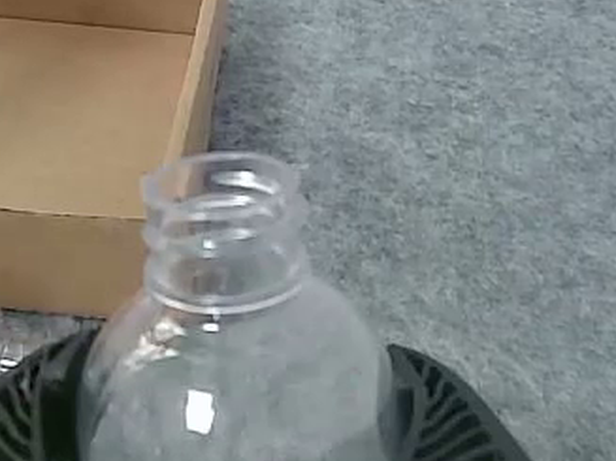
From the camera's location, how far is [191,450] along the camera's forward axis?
4.33 inches

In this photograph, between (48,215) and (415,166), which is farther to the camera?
(415,166)

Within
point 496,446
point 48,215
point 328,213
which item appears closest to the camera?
point 496,446

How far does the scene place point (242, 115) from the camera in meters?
0.33

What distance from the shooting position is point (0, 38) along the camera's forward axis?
1.109ft

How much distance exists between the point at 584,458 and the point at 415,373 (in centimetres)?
15.8

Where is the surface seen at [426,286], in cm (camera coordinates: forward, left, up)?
(28.7, -3.9, -1.9)

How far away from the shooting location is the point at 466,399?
11.3cm

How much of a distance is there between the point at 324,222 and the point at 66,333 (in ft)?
0.32

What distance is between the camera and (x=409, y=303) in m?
0.28

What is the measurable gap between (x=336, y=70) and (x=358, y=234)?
0.08m

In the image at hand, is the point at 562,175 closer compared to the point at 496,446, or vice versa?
the point at 496,446

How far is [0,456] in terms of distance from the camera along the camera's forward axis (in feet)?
0.33

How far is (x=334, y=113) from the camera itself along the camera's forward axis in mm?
332

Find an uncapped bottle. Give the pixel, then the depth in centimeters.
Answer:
(232,460), 11.0 centimeters

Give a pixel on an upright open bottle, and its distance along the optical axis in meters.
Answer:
(228, 300), 0.113 meters

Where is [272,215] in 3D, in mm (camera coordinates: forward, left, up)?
(113, 5, 2)

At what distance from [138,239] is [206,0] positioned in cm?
10.0

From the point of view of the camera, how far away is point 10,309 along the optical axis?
0.858 feet
